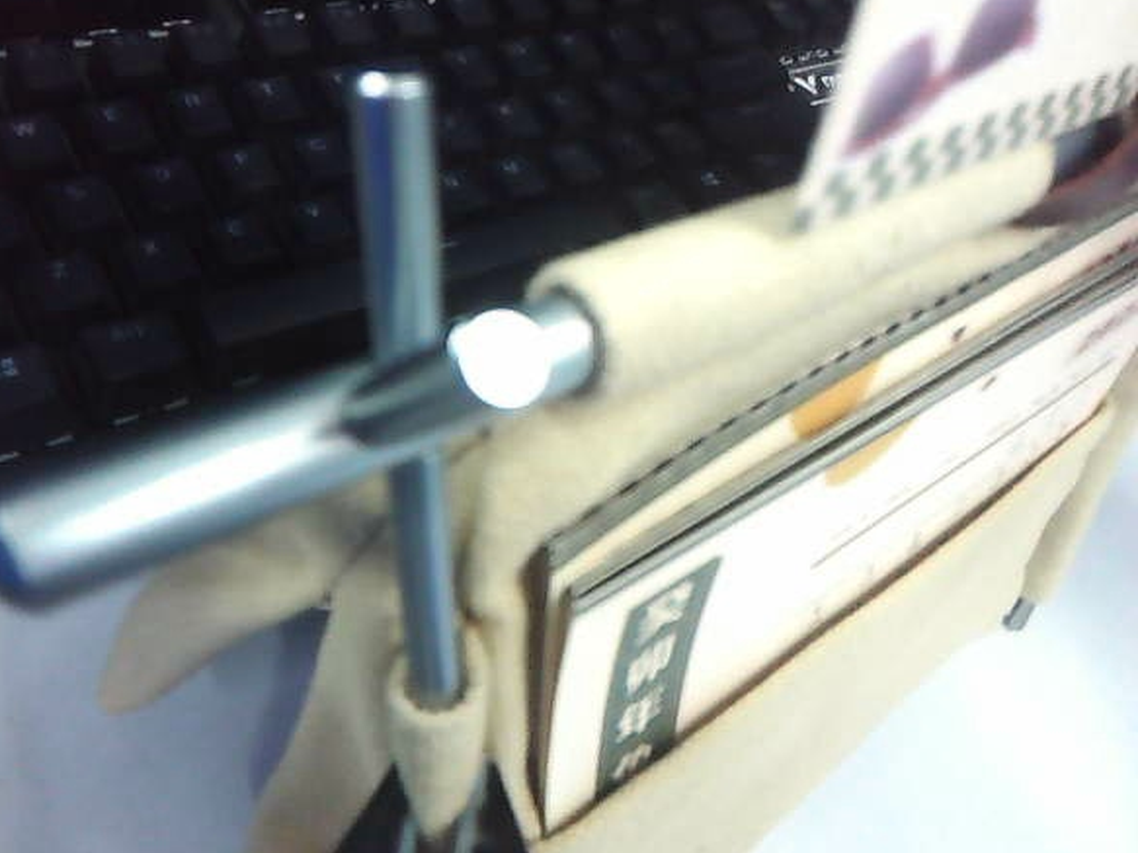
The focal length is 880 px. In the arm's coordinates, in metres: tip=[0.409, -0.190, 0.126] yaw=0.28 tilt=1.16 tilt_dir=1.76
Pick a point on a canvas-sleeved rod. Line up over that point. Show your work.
Canvas-sleeved rod: at (401, 344)
Spot straight below the gripper: (443, 776)
Offset right in the picture ~ -0.012 m
Offset up in the picture ~ 0.020 m
Picture right, in the arm's axes = (cos(yaw), sin(yaw)) = (cos(0.28), sin(0.28)) = (0.961, 0.276)
Picture up, in the arm's axes = (-sin(yaw), cos(yaw)) = (-0.276, 0.961)
Move = offset right * picture right + offset up * picture up = -0.012 * (0.961, 0.276) + 0.020 * (-0.276, 0.961) = (-0.017, 0.016) m
Goal = tip + move = (0.409, -0.190) + (-0.017, 0.016) = (0.392, -0.174) m
Distance to move = sqrt((-0.017)**2 + 0.016**2) = 0.023 m
Lined up to begin with (within 0.02 m)? 0.023 >= 0.02, so no
